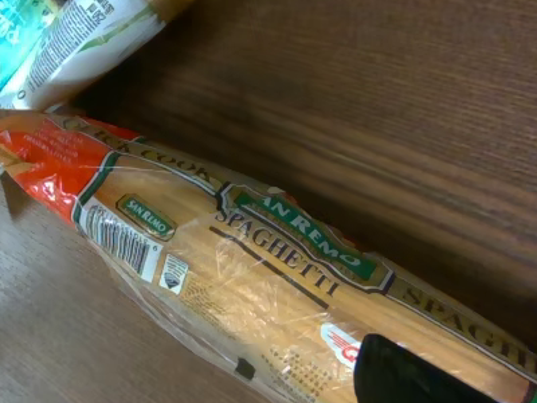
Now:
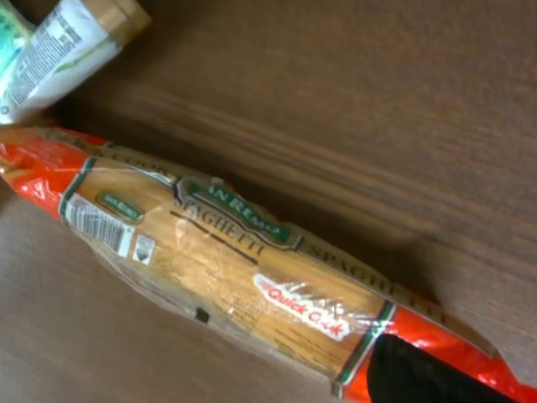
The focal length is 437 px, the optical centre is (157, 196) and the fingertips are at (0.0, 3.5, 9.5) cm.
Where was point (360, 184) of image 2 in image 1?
[477, 205]
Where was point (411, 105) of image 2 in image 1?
out of view
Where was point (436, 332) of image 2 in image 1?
out of view
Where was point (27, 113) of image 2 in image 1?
[47, 99]
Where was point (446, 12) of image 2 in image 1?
out of view
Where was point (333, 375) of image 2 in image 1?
out of view
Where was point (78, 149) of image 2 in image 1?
[99, 142]
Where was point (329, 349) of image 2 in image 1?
out of view
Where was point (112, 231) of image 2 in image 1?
[134, 248]
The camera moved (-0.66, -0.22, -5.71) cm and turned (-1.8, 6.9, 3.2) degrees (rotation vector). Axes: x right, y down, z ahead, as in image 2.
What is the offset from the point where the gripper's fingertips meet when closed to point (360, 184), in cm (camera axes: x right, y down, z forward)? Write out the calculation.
Same point in image 1: (477, 205)
Lens distortion: small
Corrected for the turn = (477, 205) rotated by (1.8, -6.9, -3.2) degrees = (402, 176)
Parallax in x = 402 - 360 = 42 px
Pixels from centre = 402 - 157 = 245 px
Depth = (focal length × move right - pixels from centre × move ahead) / parallax = (437 × (-0.66) - 245 × (-5.71)) / 42 = (-288.42 - (-1398.95)) / 42 = 1110.53 / 42 = 26.4 cm
Right of the camera = (x - centre x) × depth / focal length = (360 - 157) × 26.4 / 437 = 12.3 cm
Down from the camera = (y - centre y) × depth / focal length = (184 - 196) × 26.4 / 437 = -0.7 cm
From the fingertips = (right, down, depth) - fingertips = (12.3, -0.7, 26.4) - (0.0, 3.5, 9.5) = (12.3, -4.2, 16.9) cm
Is that point where the fingertips would close? no
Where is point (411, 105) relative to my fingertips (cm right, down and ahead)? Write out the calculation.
Same point in image 1: out of view, so can't triangulate
Depth by eye ≈ 24.7 cm
Right of the camera ≈ 14.5 cm
Down from the camera ≈ -5.2 cm
From the fingertips = (right, down, depth) - fingertips = (14.5, -5.2, 24.7) - (0.0, 3.5, 9.5) = (14.5, -8.7, 15.2) cm
Is that point where the fingertips would close? no
